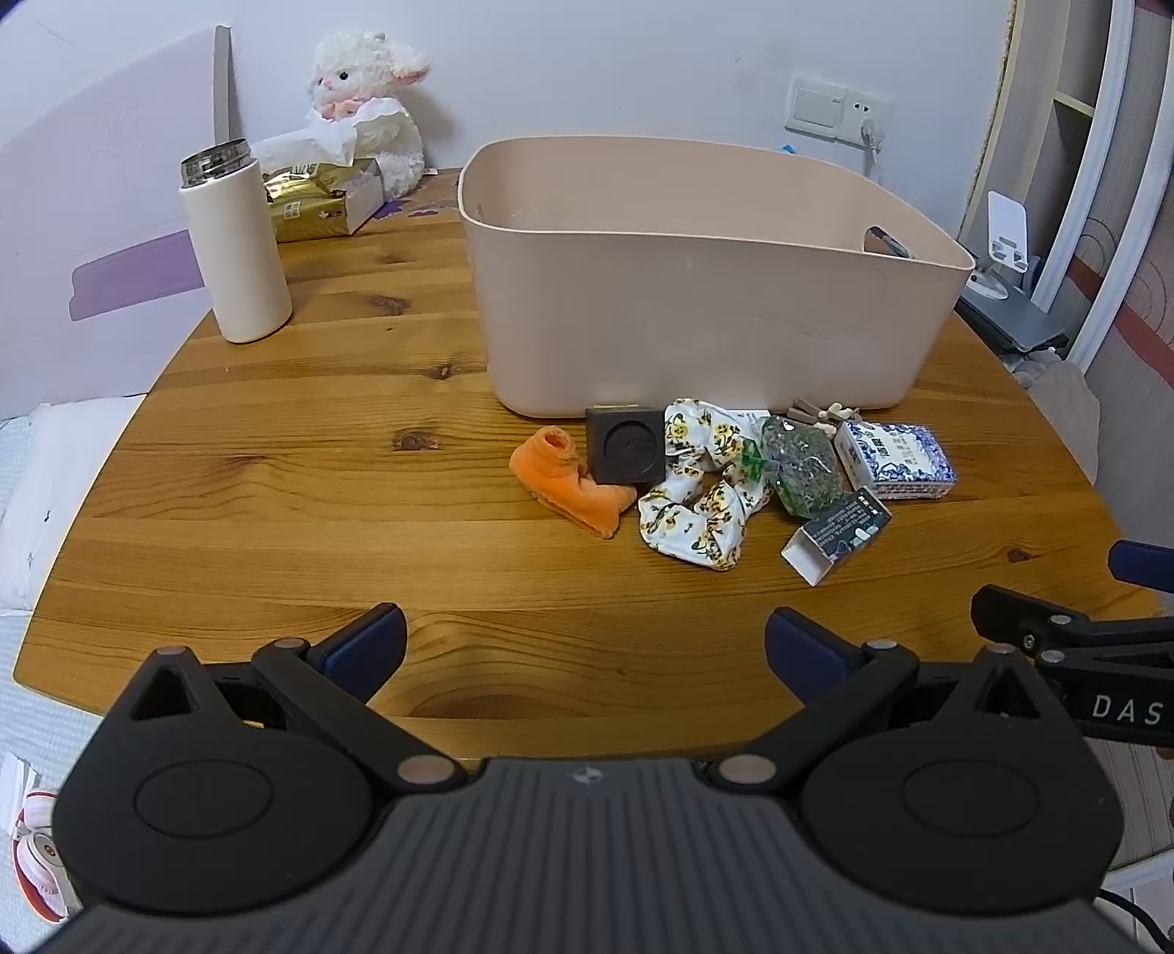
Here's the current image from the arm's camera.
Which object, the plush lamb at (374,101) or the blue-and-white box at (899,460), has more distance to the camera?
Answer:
plush lamb
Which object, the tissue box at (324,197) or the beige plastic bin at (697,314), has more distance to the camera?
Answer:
tissue box
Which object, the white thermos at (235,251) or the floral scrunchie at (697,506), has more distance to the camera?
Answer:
white thermos
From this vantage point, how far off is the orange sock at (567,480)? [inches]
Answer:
9.1
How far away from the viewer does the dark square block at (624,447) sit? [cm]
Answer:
24.7
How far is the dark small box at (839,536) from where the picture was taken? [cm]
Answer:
22.6
